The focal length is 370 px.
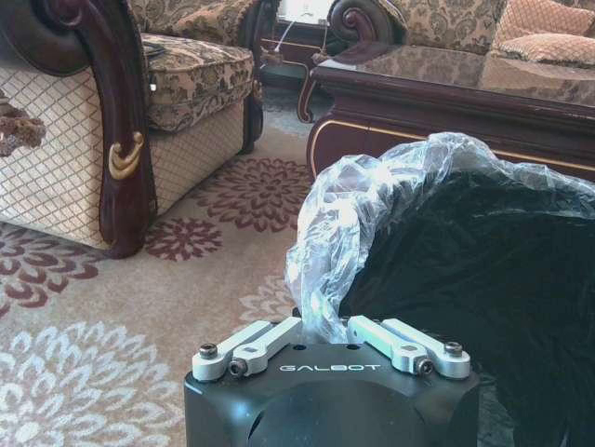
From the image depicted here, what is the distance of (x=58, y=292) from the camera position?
841 millimetres

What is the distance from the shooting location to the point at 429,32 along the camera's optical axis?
218.4 centimetres

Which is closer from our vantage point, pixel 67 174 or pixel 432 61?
pixel 67 174

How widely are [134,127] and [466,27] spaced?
6.892ft

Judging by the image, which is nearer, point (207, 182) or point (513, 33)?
point (207, 182)

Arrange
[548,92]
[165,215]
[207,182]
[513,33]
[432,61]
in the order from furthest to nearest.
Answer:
[513,33]
[207,182]
[165,215]
[432,61]
[548,92]

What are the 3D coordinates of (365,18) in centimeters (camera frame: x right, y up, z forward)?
(32.2, 100.4, 173.7)

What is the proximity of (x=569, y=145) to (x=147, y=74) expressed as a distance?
2.940 ft

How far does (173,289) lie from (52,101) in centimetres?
48.3

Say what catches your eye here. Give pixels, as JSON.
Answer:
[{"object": "black trash bin", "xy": [484, 280]}]

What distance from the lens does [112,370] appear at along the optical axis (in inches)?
27.17

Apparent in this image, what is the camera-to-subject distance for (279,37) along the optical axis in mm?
1955

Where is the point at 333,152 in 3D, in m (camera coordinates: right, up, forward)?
(0.076, 0.166, 0.798)

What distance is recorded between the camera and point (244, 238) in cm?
110.5

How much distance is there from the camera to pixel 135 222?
36.90 inches

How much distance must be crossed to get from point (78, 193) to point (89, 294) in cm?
23.6

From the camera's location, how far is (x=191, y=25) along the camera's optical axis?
130.6cm

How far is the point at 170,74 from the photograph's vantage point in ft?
2.961
